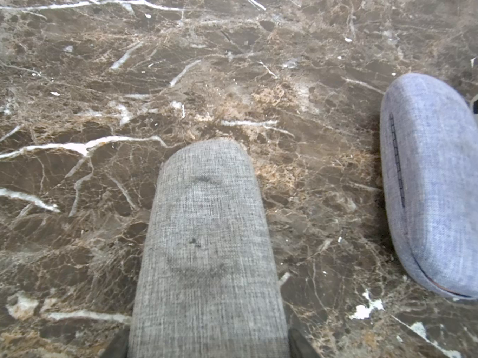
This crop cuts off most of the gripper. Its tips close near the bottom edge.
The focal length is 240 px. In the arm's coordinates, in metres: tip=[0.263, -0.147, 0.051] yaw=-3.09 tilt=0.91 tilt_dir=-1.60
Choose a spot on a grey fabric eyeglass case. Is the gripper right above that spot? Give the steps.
Grey fabric eyeglass case: at (208, 255)
Going straight down, the gripper lands at: (207, 343)
Error right in the picture ≈ -0.001 m
Error up in the picture ≈ 0.031 m
Picture right, in the arm's axes = (cos(yaw), sin(yaw)) = (cos(-3.09), sin(-3.09)) = (-0.999, -0.052)
Picture up, in the arm's axes = (-sin(yaw), cos(yaw)) = (0.052, -0.999)
Move = error right × picture right + error up × picture up = -0.001 × (-0.999, -0.052) + 0.031 × (0.052, -0.999) = (0.003, -0.031) m
Goal = tip + move = (0.263, -0.147) + (0.003, -0.031) = (0.266, -0.178) m
Length of the move = √(0.003² + (-0.031)²) = 0.031 m
Lined up (within 0.02 m)? 0.031 ≥ 0.02, so no
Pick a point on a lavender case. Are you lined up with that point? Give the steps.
Lavender case: at (434, 182)
Going straight down, the gripper lands at: (207, 343)
Error right in the picture ≈ 0.136 m
Error up in the picture ≈ 0.078 m
Picture right, in the arm's axes = (cos(yaw), sin(yaw)) = (cos(-3.09), sin(-3.09)) = (-0.999, -0.052)
Picture up, in the arm's axes = (-sin(yaw), cos(yaw)) = (0.052, -0.999)
Move = error right × picture right + error up × picture up = 0.136 × (-0.999, -0.052) + 0.078 × (0.052, -0.999) = (-0.132, -0.085) m
Goal = tip + move = (0.263, -0.147) + (-0.132, -0.085) = (0.131, -0.232) m
Length of the move = √((-0.132)² + (-0.085)²) = 0.157 m
Lined up (within 0.02 m)? 0.157 ≥ 0.02, so no
